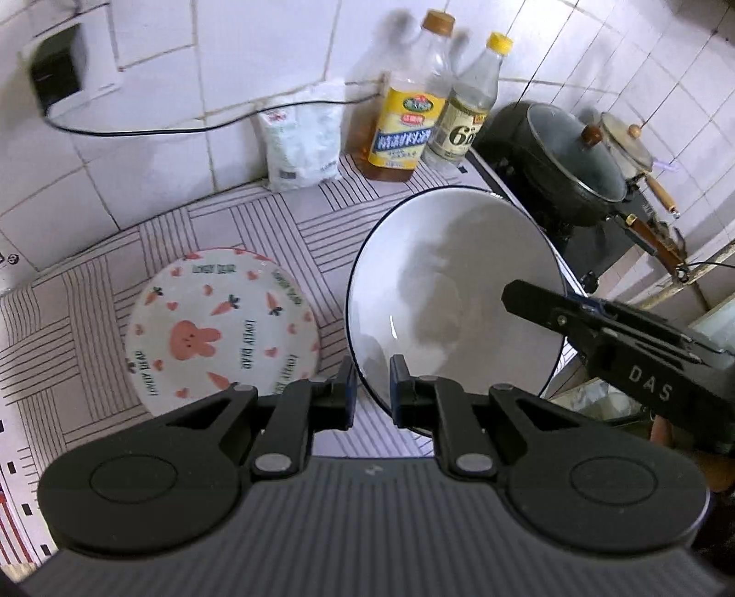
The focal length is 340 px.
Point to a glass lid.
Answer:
[570, 156]

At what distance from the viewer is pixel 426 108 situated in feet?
1.23

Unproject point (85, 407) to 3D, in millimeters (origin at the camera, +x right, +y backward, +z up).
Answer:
(-324, -274, -133)

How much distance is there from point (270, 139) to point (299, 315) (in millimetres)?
205

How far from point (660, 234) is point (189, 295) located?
47.96 inches

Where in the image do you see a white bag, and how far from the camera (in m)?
(303, 138), 0.370 m

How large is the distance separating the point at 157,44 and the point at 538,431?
36.5cm

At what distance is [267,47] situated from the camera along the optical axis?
0.28m

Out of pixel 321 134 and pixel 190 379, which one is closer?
pixel 190 379

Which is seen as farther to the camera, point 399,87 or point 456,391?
point 399,87

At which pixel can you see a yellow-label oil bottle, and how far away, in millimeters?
(407, 124), 396 millimeters

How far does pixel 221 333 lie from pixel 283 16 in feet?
1.08

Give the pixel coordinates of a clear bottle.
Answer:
[469, 115]

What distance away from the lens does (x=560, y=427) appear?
0.07 meters

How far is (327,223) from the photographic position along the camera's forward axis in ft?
1.45

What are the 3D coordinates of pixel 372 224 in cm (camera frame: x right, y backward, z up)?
(0.2, -45.5, 8.8)

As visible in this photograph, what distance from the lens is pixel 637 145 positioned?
2.194 feet

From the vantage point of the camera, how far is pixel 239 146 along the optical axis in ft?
1.25

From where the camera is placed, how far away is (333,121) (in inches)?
14.84

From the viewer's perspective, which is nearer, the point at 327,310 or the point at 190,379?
the point at 190,379

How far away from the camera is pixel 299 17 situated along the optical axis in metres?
0.26
